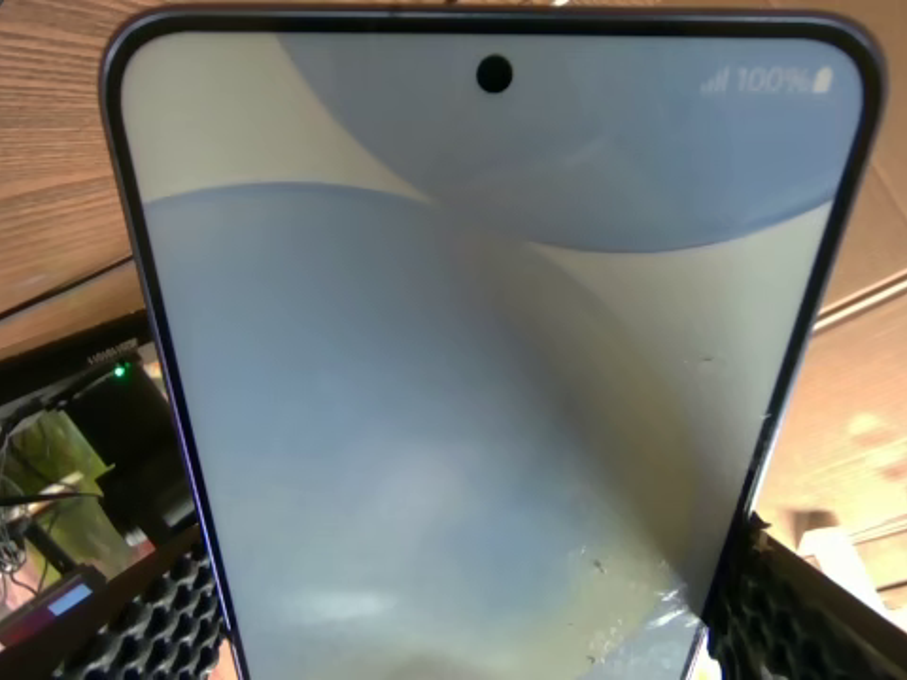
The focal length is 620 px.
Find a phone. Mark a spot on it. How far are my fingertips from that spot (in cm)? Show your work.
Where the fingertips would meet: pixel (437, 558), depth ≈ 9.5 cm
Phone: pixel (480, 359), depth ≈ 7.4 cm
Forward = object depth - fingertip depth = 7.4 - 9.5 = -2.1 cm
Right of the fingertips ≈ 0.5 cm
Down from the fingertips ≈ -3.1 cm
Distance = sqrt(forward^2 + right^2 + down^2) = sqrt((-2.1)^2 + 0.5^2 + (-3.1)^2) = 3.8 cm
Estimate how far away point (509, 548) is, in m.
0.088
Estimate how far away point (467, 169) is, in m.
0.064
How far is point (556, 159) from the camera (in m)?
0.063
